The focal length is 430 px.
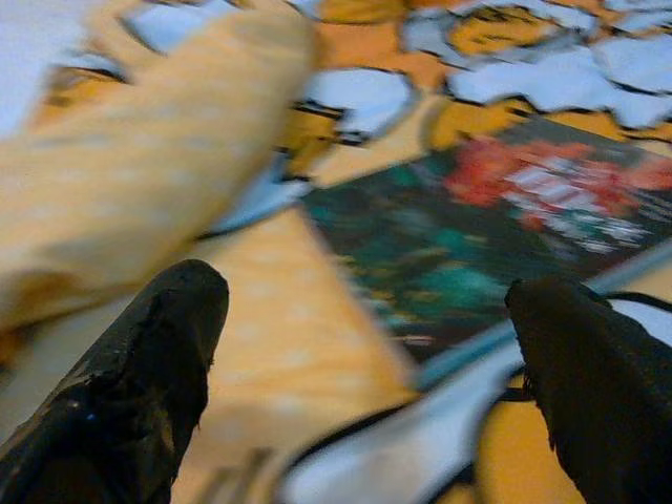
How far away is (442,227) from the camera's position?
0.745ft

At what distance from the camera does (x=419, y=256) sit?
0.21 metres

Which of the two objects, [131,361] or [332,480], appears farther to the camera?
[332,480]

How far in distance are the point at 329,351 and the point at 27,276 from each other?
130 millimetres

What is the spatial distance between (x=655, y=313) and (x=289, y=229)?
17.4 cm

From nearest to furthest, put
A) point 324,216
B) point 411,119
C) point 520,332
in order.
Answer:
point 520,332, point 324,216, point 411,119

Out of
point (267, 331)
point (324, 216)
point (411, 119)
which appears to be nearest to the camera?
point (267, 331)

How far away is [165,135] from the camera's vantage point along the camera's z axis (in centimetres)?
23.3

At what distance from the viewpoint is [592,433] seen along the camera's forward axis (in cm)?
7.0

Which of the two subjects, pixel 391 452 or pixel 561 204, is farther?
pixel 561 204

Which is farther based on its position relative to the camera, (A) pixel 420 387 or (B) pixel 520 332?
(A) pixel 420 387

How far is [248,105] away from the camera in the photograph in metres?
0.27

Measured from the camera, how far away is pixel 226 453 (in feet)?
0.54

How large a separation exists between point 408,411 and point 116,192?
168 millimetres

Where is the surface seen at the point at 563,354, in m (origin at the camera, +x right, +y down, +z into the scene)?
(0.043, 0.020, 0.080)

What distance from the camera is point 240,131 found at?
0.26 metres

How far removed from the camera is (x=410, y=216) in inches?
9.29

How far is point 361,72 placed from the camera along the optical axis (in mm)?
365

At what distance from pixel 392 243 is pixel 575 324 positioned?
0.15 metres

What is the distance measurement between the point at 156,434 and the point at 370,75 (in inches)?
13.65

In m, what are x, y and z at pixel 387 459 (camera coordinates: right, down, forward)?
(0.019, 0.076, 0.153)

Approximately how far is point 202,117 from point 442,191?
5.73 inches

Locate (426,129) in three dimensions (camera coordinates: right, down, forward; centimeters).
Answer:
(6.4, -8.2, 29.9)
